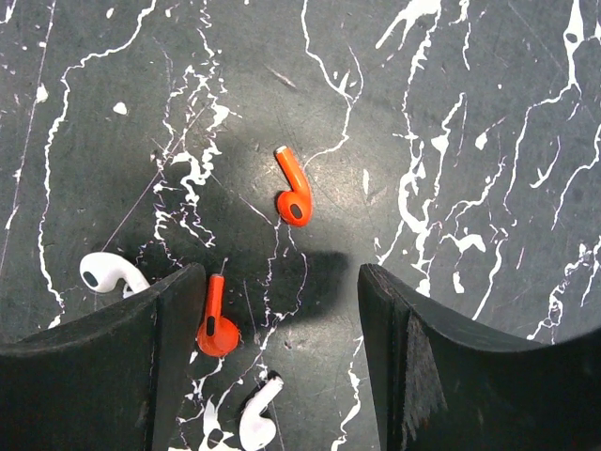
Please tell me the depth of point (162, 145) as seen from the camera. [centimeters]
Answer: Approximately 14.3 centimeters.
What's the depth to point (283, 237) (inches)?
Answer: It's about 6.2 inches away.
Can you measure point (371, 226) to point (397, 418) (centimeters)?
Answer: Just about 8.6 centimeters.
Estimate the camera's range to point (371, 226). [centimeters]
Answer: It's roughly 16.6 centimeters from the lens.
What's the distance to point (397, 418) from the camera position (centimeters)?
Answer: 9.6 centimeters from the camera.
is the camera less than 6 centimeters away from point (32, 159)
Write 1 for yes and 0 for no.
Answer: 0
